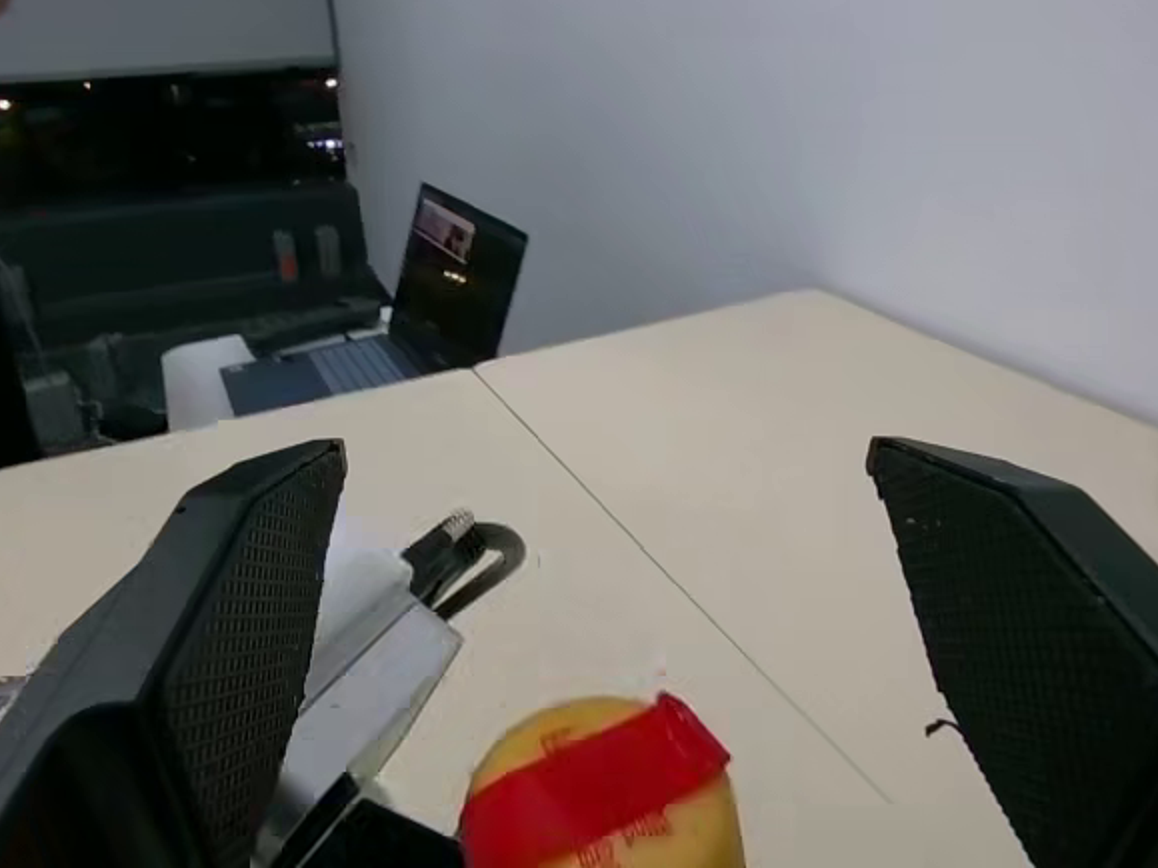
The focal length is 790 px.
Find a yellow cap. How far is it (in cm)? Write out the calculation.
Pixel: (601, 791)
Opposite edges: (471, 780), (729, 780)
Size in pixels = 729 - 471 = 258 px
Physical size ≈ 4.2 cm
Depth = focal length * physical size / size in pixels = 790 * 4.2 / 258 = 12.9 cm
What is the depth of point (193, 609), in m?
0.063
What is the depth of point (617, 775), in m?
0.124
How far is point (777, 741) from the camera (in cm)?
34.1
